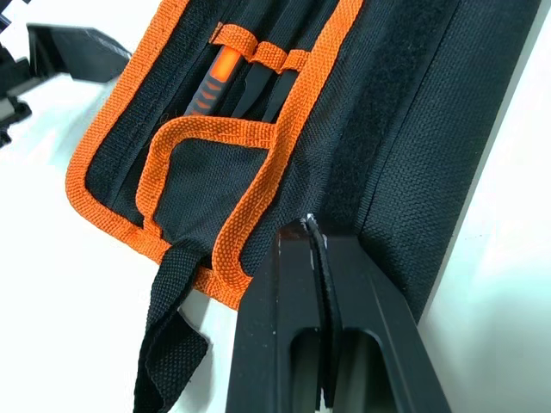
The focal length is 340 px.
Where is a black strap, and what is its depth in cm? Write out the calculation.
Location: (173, 350)
Endpoints: (146, 326), (200, 335)
Apparent span = √((200 - 146)² + (335 - 326)²) = 55 px
Actual span ≈ 1.7 cm
Distance = focal length × actual span / apparent span = 340 × 1.7 / 55 = 10.5 cm
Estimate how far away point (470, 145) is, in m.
0.09
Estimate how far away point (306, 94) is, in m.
0.12
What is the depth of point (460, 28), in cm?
9.9
